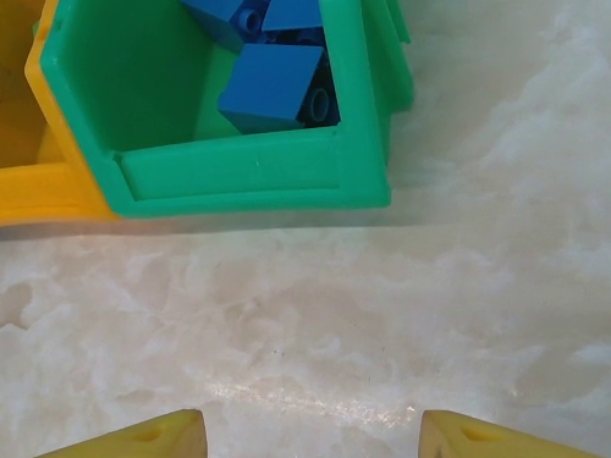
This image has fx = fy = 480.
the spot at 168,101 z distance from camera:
225 mm
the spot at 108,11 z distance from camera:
195 mm
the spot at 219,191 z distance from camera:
182 mm
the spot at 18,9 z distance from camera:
290 mm
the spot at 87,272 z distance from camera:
250 mm
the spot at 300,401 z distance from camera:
177 mm
